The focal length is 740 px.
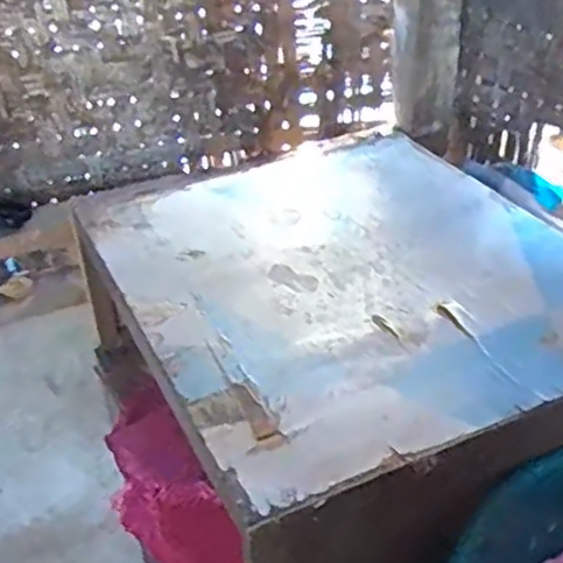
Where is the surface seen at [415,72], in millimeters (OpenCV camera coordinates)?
(242, -375, 1350)

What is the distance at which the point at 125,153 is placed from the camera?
1.29 meters

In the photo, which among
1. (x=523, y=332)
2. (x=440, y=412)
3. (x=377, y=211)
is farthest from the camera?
(x=377, y=211)

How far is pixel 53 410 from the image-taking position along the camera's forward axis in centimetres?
131.0

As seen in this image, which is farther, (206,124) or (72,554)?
(72,554)

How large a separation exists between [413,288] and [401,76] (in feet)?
2.19

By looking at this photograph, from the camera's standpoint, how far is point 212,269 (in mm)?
872

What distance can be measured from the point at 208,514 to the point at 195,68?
0.77 metres

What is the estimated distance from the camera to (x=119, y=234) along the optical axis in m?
0.94

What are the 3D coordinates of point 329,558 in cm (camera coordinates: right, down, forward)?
(4.4, 25.6, 66.5)

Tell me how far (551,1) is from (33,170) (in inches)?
34.01

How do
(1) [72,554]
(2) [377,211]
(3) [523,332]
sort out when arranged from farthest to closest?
(1) [72,554], (2) [377,211], (3) [523,332]

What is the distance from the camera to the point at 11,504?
4.477 ft

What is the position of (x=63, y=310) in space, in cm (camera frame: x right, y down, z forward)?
(-35.6, 4.8, 120.1)

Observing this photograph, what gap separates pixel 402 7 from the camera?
130.0cm

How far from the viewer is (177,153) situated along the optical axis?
1314 millimetres

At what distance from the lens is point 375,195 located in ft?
3.37

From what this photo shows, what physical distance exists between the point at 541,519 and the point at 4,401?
35.70 inches

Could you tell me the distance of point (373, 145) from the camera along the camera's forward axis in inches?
46.28

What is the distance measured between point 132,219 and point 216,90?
1.397ft

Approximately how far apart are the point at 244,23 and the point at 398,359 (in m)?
0.78

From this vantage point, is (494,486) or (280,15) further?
(280,15)

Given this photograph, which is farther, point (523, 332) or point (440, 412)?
point (523, 332)
